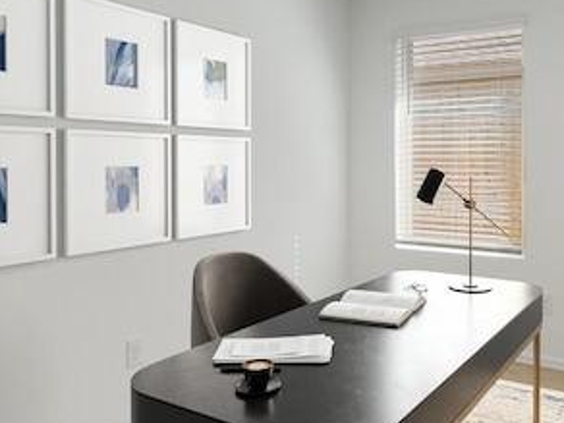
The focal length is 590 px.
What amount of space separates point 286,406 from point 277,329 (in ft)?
2.04

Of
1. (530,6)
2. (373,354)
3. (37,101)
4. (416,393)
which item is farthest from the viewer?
(530,6)

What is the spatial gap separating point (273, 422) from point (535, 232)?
2.79 meters

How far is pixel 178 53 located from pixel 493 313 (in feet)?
6.39

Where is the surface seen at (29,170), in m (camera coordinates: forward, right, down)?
(2.43, -0.95, -0.17)

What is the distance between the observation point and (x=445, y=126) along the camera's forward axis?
391 centimetres

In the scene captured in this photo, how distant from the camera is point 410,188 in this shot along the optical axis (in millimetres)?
4122

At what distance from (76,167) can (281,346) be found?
1355 mm

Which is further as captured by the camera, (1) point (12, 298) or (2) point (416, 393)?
(1) point (12, 298)

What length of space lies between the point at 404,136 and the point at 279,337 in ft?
8.55

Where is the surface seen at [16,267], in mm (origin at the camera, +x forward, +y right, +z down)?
(2455, -996, 203)

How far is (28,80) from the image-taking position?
2393mm

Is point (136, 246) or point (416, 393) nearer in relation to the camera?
point (416, 393)

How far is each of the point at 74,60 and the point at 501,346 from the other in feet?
6.54

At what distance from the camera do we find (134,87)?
109 inches

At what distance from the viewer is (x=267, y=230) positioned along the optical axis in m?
3.61

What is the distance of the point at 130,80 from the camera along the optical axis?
9.04 feet

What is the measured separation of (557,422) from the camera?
2.75 metres

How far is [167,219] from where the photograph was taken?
2995 mm

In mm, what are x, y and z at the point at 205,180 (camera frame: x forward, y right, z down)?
(3165, -381, -171)

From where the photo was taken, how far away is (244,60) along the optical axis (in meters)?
3.34

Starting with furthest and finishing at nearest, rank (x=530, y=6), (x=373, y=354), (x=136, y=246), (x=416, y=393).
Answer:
(x=530, y=6) > (x=136, y=246) > (x=373, y=354) > (x=416, y=393)

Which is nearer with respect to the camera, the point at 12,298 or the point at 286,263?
the point at 12,298
